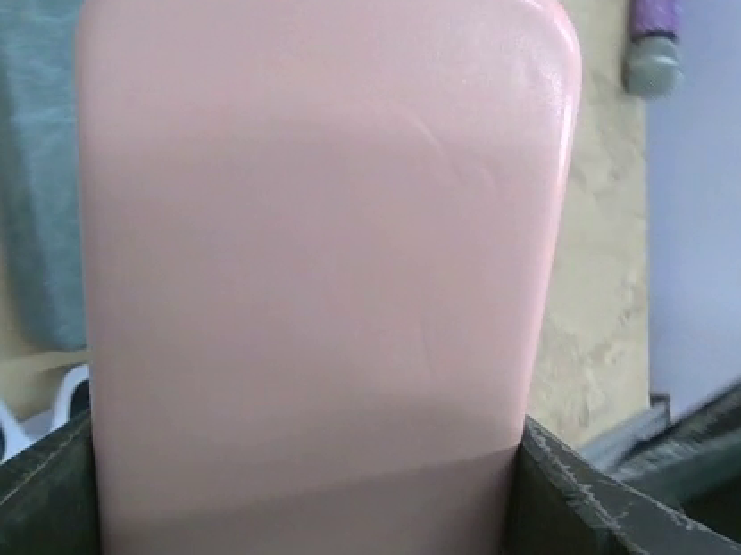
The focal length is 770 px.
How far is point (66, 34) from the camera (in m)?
0.286
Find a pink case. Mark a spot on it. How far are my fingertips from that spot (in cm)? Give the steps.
Where the fingertips would meet: at (306, 420), depth ≈ 14.8 cm
Pink case: at (320, 270), depth ≈ 10.7 cm
Forward = object depth - fingertip depth = 10.7 - 14.8 = -4.1 cm
Right of the fingertips ≈ 0.4 cm
Down from the fingertips ≈ -2.8 cm
Total distance = √(forward² + right² + down²) = √((-4.1)² + 0.4² + (-2.8)²) = 5.0 cm
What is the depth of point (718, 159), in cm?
75.8
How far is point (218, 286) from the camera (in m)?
0.106
